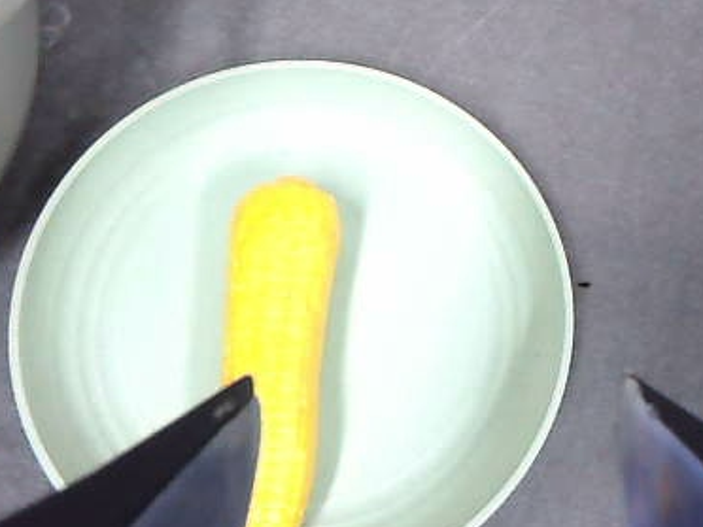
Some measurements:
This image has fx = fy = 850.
Input: Is the corn located at [286, 352] less than 100 millimetres out from the lens?
Output: No
Input: Would you say the plate located at [446, 331] sits under 200 millimetres away from the camera?
Output: No
Input: The spot at pixel [462, 293] — depth?
Output: 337 millimetres
Input: Camera distance of the spot at pixel [365, 363]?
Output: 330 millimetres
Input: What's the camera's distance to the spot at pixel [184, 454]?
Output: 105 millimetres
